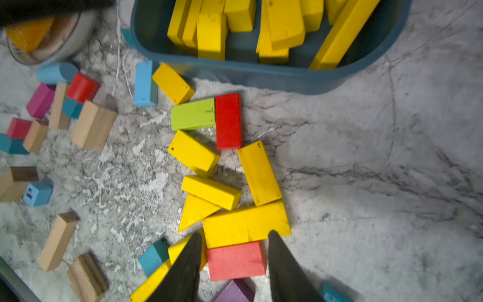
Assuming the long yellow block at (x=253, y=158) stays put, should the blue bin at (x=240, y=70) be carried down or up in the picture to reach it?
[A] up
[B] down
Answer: B
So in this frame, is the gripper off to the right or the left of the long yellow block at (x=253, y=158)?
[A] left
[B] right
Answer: A
